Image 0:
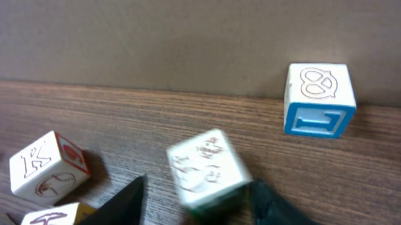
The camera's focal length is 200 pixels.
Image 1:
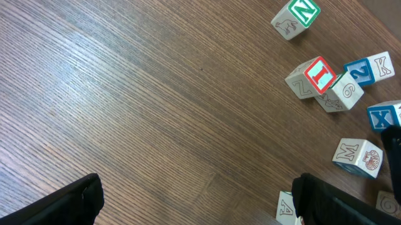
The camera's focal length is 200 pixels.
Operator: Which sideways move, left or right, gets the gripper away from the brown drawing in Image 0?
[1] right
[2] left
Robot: 1
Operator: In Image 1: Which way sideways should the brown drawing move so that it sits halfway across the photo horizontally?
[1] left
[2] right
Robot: 1
